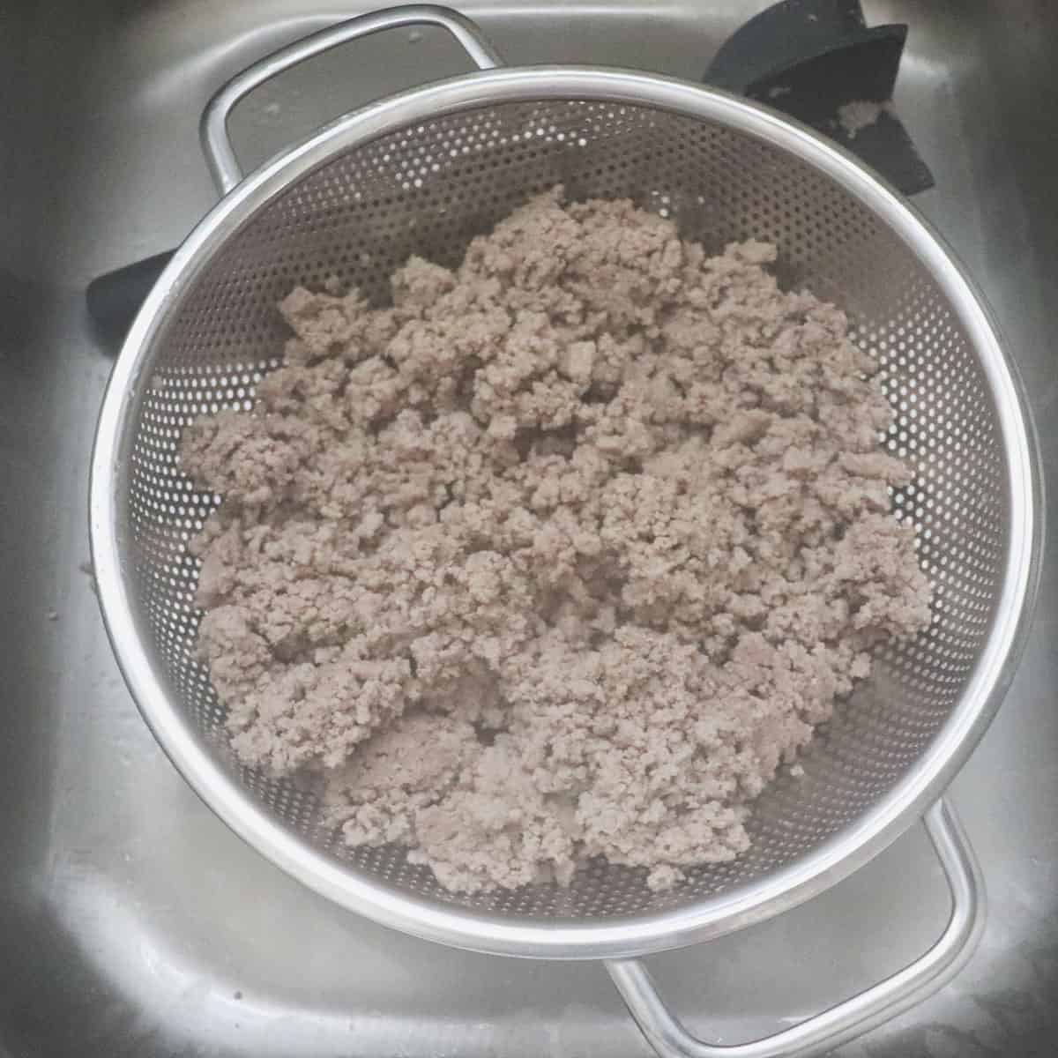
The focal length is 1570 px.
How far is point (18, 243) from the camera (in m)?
0.492
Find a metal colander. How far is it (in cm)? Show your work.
Location: (435, 215)
Endpoints: (143, 310), (1019, 621)
Size in pixels = sqrt((1019 - 143)^2 + (621 - 310)^2) = 930 px
Actual size: about 25.1 cm
Distance from the camera = focal length * actual size / size in pixels = 1570 * 25.1 / 930 = 42.4 cm
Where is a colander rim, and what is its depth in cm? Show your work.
Location: (637, 925)
Endpoints: (141, 317), (978, 740)
Size in pixels = sqrt((978 - 141)^2 + (740 - 317)^2) = 938 px
Actual size: about 24.0 cm
Distance from the camera = focal length * actual size / size in pixels = 1570 * 24.0 / 938 = 40.2 cm
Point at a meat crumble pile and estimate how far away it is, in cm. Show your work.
Location: (551, 549)
Endpoints: (212, 681), (890, 412)
Size in pixels = sqrt((890 - 212)^2 + (681 - 412)^2) = 729 px
Actual size: about 19.9 cm
Distance from the camera = focal length * actual size / size in pixels = 1570 * 19.9 / 729 = 42.9 cm
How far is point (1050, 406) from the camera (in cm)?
49.9
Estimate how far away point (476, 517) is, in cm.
42.7
